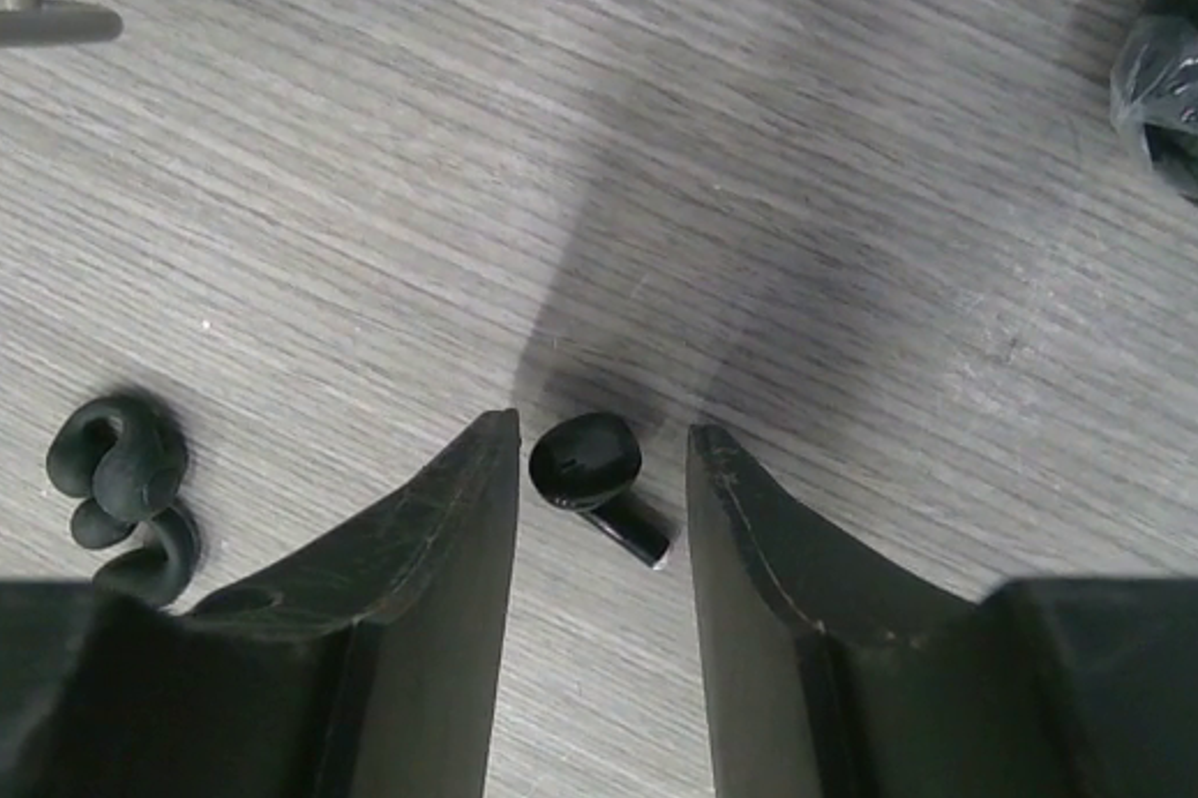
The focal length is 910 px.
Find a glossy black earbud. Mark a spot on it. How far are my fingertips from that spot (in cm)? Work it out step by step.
Where the fingertips would meet: at (598, 444), depth ≈ 14.9 cm
Glossy black earbud: at (116, 457), depth ≈ 16.6 cm
Ahead = object depth - fingertip depth = 16.6 - 14.9 = 1.7 cm
Right of the fingertips ≈ -9.0 cm
Down from the fingertips ≈ 0.5 cm
Straight-line distance = √(ahead² + right² + down²) = √(1.7² + (-9.0)² + 0.5²) = 9.2 cm
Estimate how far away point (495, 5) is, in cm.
13.3
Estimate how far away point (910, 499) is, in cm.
14.7
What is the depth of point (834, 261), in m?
0.136
